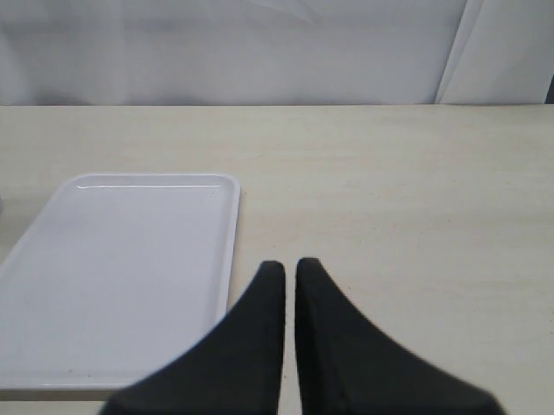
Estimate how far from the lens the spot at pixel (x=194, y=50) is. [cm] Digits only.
61.5
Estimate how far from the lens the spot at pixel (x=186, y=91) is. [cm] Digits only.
65.7
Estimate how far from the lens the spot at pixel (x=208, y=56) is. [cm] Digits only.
62.0
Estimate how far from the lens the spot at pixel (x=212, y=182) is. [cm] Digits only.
48.3
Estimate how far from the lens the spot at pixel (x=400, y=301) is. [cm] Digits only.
34.8
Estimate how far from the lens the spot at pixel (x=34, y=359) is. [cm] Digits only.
30.5
